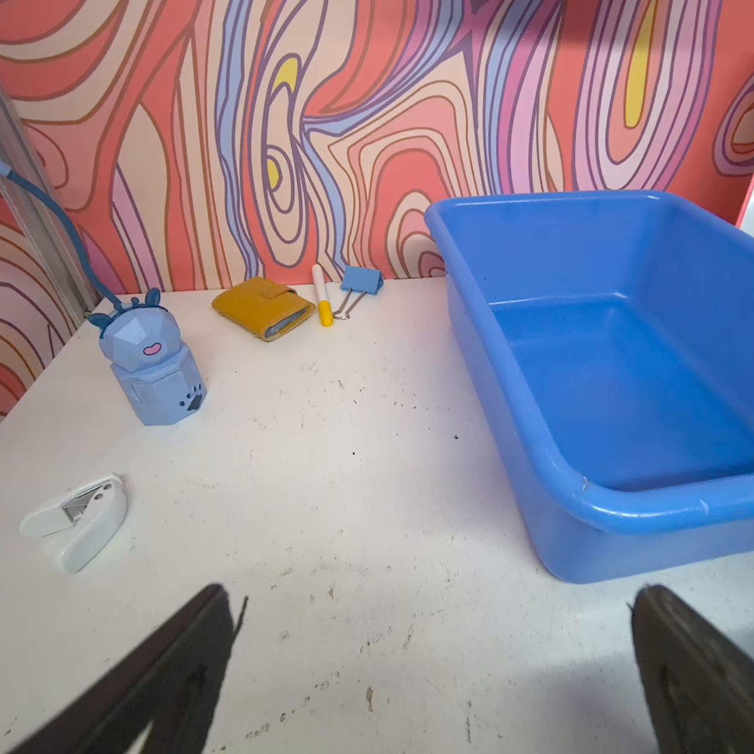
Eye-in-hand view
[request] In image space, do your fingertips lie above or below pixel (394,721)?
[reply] In the image, the fingertips are above pixel (394,721).
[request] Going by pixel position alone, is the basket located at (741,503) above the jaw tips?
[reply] Yes.
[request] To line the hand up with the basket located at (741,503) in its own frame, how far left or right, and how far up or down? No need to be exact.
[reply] The gripper should go 14 cm right and 5 cm down.
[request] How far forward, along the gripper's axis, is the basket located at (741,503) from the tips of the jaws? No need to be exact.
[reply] Roughly 8 cm.
